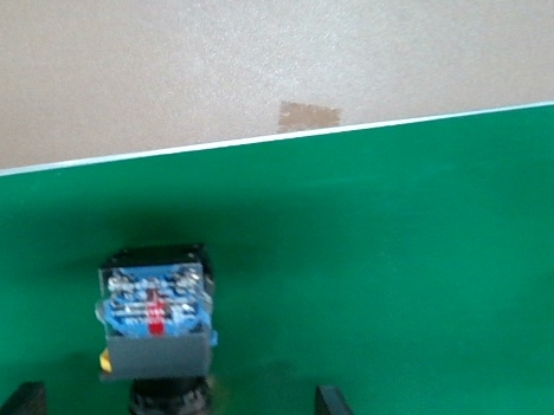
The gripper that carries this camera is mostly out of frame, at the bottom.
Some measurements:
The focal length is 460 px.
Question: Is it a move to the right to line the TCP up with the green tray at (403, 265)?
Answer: Yes

